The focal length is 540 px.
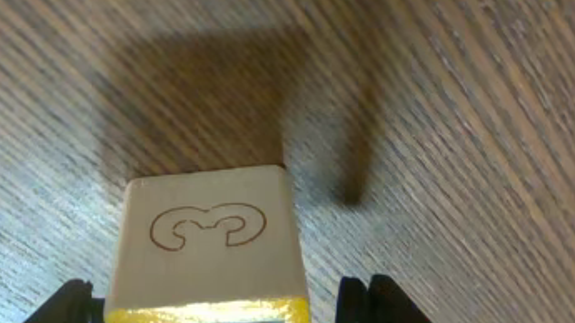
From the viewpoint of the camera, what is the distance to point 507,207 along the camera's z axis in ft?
0.373

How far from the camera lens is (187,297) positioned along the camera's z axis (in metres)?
0.079

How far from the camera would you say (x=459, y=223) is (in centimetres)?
11.5

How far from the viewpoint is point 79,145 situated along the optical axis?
0.304ft

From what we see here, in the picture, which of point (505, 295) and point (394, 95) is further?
point (505, 295)

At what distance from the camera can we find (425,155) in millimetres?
103

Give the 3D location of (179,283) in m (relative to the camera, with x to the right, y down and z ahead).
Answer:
(-0.016, 0.018, 0.081)

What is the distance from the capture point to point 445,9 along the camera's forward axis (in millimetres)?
86

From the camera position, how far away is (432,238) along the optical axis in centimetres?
11.7

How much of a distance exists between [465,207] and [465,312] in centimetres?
3.2

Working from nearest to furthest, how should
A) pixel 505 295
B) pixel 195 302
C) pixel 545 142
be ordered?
1. pixel 195 302
2. pixel 545 142
3. pixel 505 295

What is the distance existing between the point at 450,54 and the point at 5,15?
7.1 cm

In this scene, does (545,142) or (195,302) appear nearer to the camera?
(195,302)

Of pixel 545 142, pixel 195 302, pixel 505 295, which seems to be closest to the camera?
pixel 195 302

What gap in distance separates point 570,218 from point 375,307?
55mm

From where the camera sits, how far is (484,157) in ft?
0.346

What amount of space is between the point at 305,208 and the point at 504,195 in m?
0.037

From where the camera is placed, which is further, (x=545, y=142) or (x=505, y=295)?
(x=505, y=295)

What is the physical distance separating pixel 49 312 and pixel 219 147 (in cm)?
3.9

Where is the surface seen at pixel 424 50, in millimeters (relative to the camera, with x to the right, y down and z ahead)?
(21, -18, 90)

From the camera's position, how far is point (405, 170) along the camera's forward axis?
10.5 cm

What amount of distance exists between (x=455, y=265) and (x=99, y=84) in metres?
0.083

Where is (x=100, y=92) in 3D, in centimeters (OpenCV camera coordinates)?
(-3.1, -1.2, 8.7)
